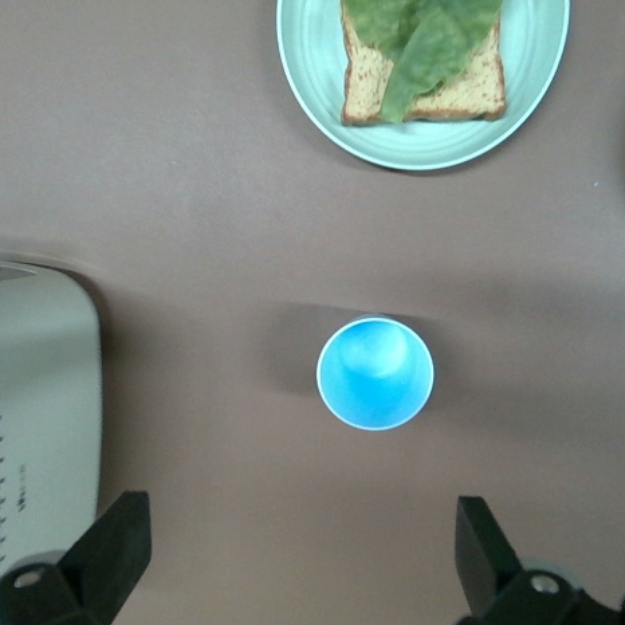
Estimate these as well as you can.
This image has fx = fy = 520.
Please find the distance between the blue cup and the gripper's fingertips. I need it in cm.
26.2 cm
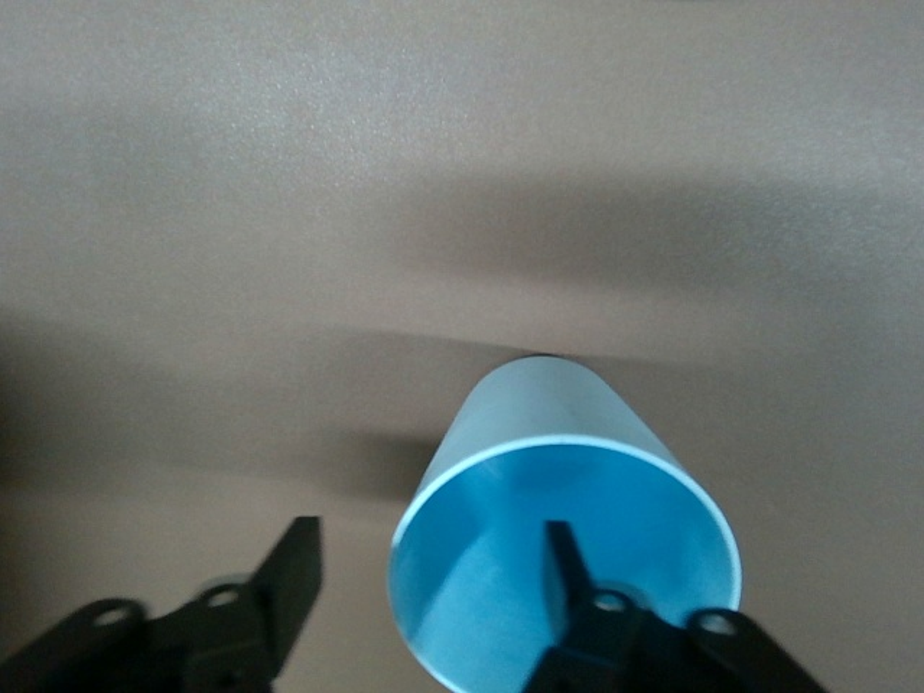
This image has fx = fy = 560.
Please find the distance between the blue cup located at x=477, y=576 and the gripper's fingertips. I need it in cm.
1.5 cm
